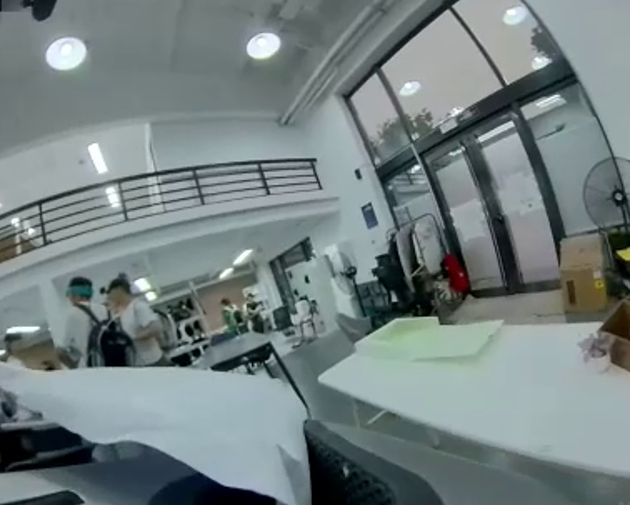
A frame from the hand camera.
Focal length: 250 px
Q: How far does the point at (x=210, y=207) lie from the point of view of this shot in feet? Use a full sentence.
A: The point at (x=210, y=207) has a depth from the camera of 12.8 feet.
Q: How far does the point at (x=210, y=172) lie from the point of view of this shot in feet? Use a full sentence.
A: In this image, the depth of the point at (x=210, y=172) is roughly 14.4 feet.
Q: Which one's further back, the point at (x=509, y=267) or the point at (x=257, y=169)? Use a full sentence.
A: When the point at (x=509, y=267) and the point at (x=257, y=169) are compared by camera distance, the farther is the point at (x=257, y=169).
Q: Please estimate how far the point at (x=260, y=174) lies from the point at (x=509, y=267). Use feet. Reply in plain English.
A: Straight-line distance, the point at (x=260, y=174) to the point at (x=509, y=267): 14.8 feet.
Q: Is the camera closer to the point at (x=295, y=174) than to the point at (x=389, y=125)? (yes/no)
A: No
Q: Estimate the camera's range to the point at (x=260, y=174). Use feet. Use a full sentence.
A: As far as I can tell, the point at (x=260, y=174) is 16.0 feet from the camera.
